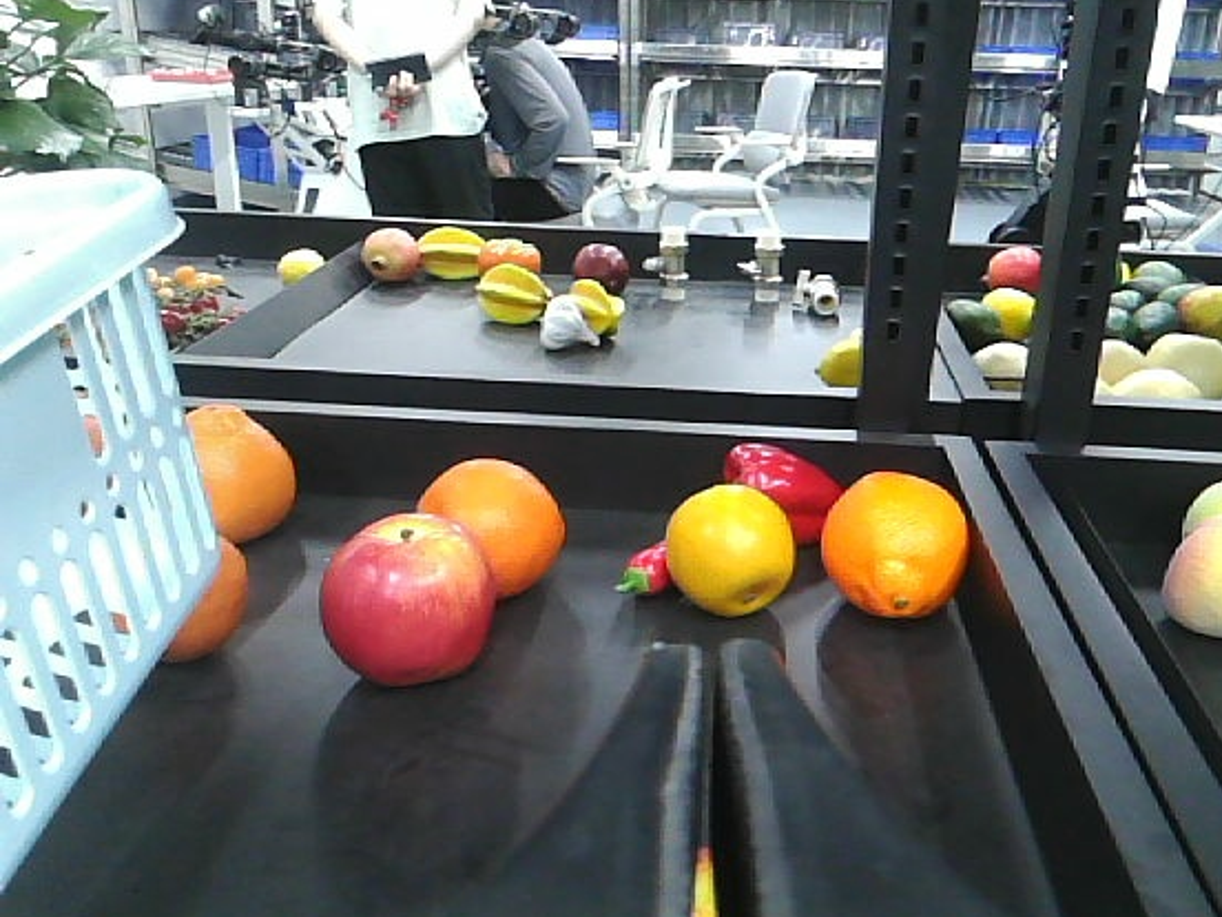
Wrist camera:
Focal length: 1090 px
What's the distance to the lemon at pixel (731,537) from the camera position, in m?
approx. 0.675 meters
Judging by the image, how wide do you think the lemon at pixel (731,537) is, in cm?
approx. 8.2 centimeters
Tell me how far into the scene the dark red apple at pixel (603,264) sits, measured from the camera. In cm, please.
approx. 146.0 centimeters
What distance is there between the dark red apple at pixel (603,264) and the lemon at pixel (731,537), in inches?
approx. 33.7 inches
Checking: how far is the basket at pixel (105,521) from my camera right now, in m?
approx. 0.363 meters
